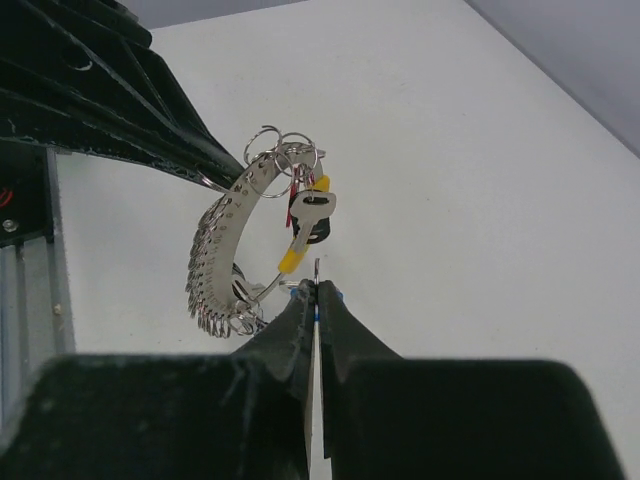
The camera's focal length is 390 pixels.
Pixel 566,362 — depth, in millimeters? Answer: Pixel 566,362 sits about 368 millimeters away.
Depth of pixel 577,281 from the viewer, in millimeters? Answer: Pixel 577,281 sits about 415 millimeters away.
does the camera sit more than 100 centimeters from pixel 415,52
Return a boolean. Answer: False
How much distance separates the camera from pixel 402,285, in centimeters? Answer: The depth is 40.3 centimeters.
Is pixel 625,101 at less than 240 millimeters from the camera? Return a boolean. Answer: False
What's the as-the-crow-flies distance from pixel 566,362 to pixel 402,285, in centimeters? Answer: Just about 17.0 centimeters.
